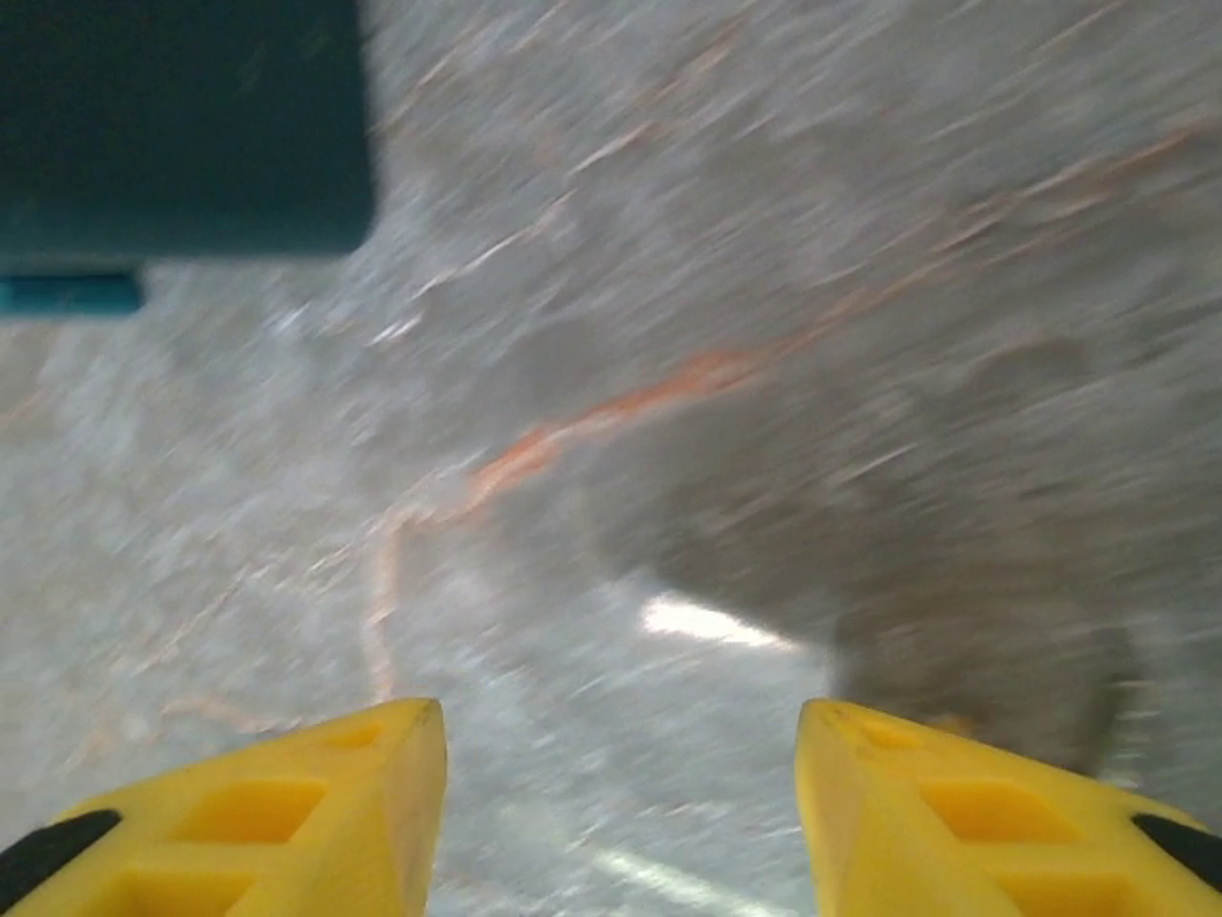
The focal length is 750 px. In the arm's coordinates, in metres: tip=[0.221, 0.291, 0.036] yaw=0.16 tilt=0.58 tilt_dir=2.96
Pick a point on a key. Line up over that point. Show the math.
Key: pixel (67, 291)
Going straight down, the gripper lands at: (693, 659)
Error right in the image ~ -0.134 m
Error up in the image ~ 0.051 m
Image right, in the arm's axes = (cos(yaw), sin(yaw)) = (cos(0.16), sin(0.16)) = (0.987, 0.159)
Image up, in the arm's axes = (-sin(yaw), cos(yaw)) = (-0.159, 0.987)
Move = error right * image right + error up * image up = -0.134 * (0.987, 0.159) + 0.051 * (-0.159, 0.987) = (-0.140, 0.029) m
Target = tip + move = (0.221, 0.291) + (-0.140, 0.029) = (0.081, 0.320) m
Length of the move = sqrt((-0.140)**2 + 0.029**2) = 0.143 m
Lined up to begin with (within 0.02 m)? 0.143 >= 0.02, so no
